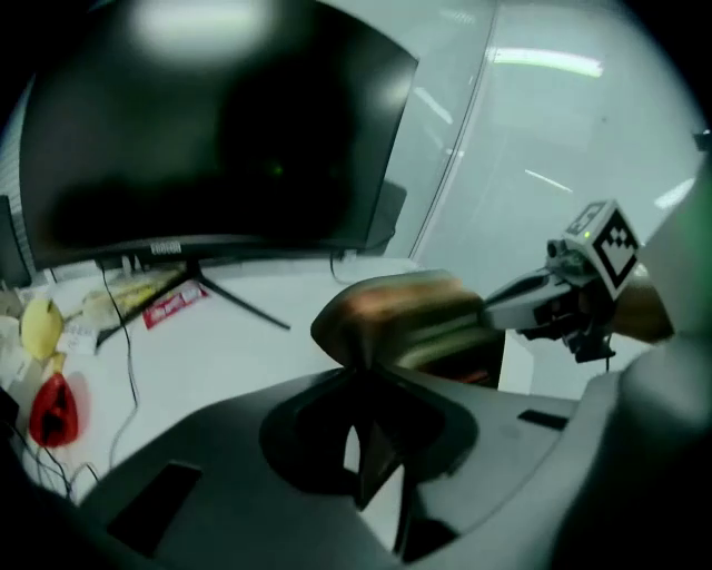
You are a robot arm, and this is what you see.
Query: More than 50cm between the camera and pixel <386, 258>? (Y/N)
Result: Y
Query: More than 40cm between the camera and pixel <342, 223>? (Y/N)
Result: N
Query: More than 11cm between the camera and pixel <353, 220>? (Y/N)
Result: Y
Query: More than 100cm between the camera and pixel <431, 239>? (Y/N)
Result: N
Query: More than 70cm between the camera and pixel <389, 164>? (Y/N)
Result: N
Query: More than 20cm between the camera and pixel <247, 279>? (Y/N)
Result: Y
